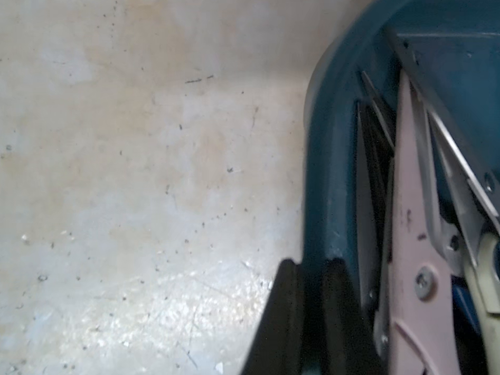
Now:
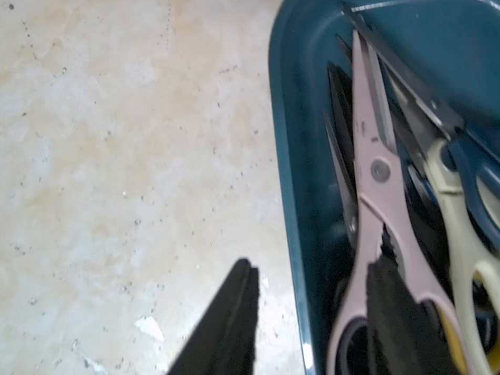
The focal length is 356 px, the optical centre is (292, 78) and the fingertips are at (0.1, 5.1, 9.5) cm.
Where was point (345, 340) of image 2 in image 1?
out of view
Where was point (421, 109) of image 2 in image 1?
[473, 191]
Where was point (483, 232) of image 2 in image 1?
out of view
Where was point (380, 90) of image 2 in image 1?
[429, 162]
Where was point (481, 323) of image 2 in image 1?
out of view
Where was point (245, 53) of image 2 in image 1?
[227, 58]
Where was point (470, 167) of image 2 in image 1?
out of view
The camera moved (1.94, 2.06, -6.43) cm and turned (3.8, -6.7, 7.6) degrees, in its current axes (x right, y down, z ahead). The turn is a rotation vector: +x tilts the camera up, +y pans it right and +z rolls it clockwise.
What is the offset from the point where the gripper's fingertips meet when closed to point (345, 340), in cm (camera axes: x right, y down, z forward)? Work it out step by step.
Match in image 1: out of view, so can't triangulate
Estimated depth ≈ 16.6 cm
Right of the camera ≈ 2.4 cm
Down from the camera ≈ 11.4 cm
Offset = (right, down, depth) - fingertips = (2.4, 11.4, 16.6) - (0.1, 5.1, 9.5) = (2.3, 6.3, 7.1) cm
Between the fingers? no
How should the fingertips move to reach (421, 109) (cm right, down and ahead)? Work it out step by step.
Match in image 1: (473, 191)
Lens distortion: small
Corrected for the turn = (473, 191) rotated by (-3.8, 6.7, -7.6) degrees = (551, 196)
Disparity in x = 551 - 421 = 130 px
Pixels from centre = 551 - 292 = 259 px
Depth = (focal length × move right - pixels from centre × move ahead) / disparity = (356 × 1.94 - 259 × (-6.43)) / 130 = (690.64 - (-1665.37)) / 130 = 2356.01 / 130 = 18.1 cm
Right of the camera ≈ 6.6 cm
Down from the camera ≈ 1.4 cm
Offset = (right, down, depth) - fingertips = (6.6, 1.4, 18.1) - (0.1, 5.1, 9.5) = (6.5, -3.7, 8.6) cm
Between the fingers? no
